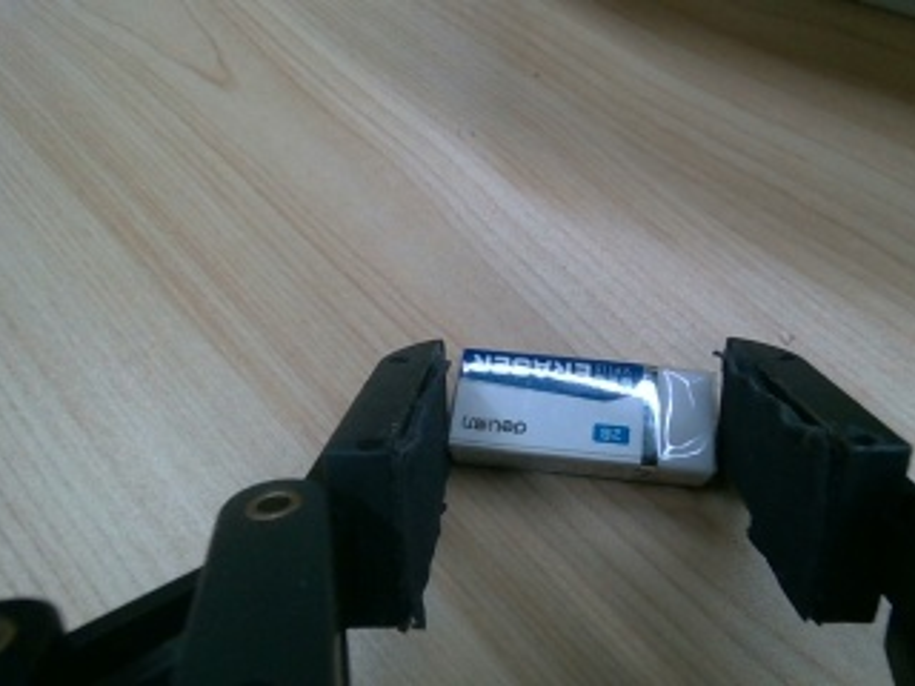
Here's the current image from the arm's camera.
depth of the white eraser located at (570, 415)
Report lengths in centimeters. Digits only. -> 10.2
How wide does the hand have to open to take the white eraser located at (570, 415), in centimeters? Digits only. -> 1.9
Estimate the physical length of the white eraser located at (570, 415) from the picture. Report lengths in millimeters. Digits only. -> 38
